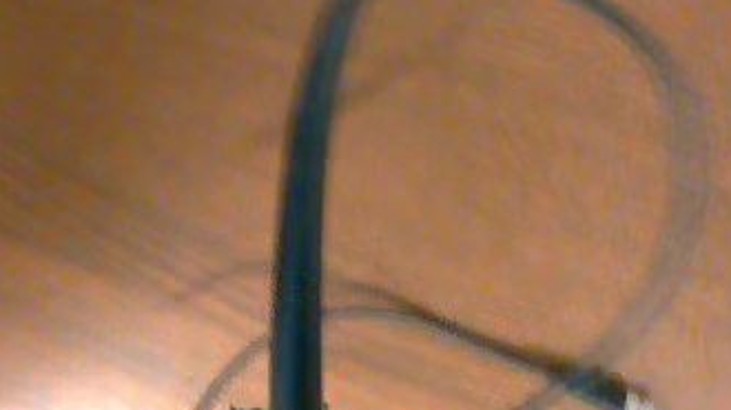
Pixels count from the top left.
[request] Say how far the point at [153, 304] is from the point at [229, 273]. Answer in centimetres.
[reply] 4.8 centimeters
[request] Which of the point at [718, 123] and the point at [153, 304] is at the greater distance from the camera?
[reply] the point at [153, 304]
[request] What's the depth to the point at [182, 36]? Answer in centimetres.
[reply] 38.7 centimeters
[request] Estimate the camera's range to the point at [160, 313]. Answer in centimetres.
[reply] 39.2 centimeters
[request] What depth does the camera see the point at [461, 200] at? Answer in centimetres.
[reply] 36.0 centimeters
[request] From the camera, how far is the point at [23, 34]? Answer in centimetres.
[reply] 40.6 centimeters
